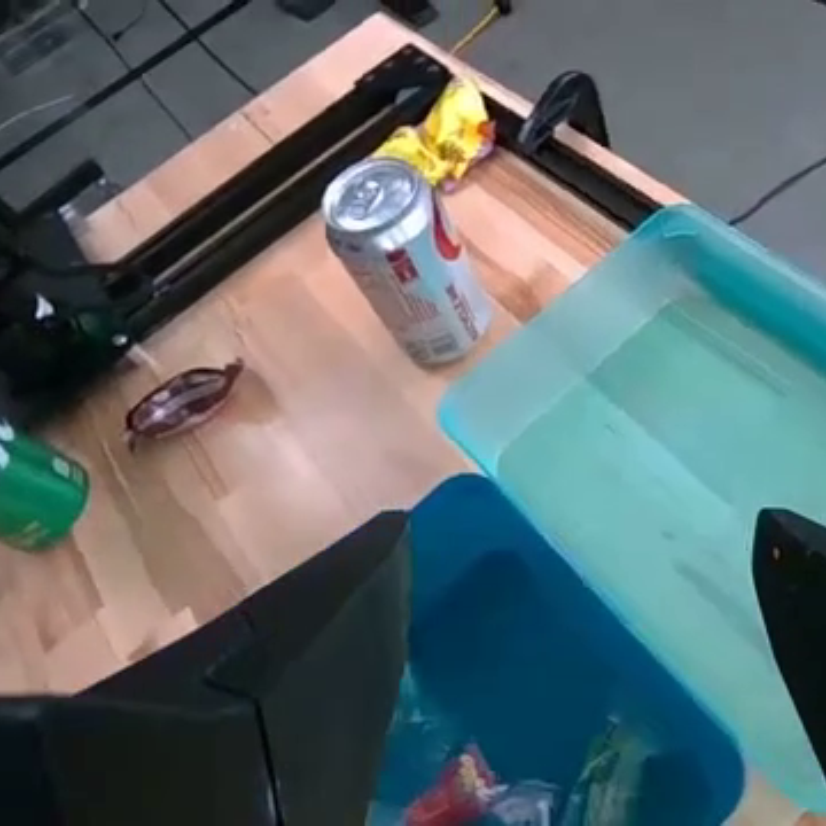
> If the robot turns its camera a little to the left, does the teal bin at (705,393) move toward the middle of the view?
No.
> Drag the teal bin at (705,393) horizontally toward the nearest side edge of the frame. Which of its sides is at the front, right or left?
Right.
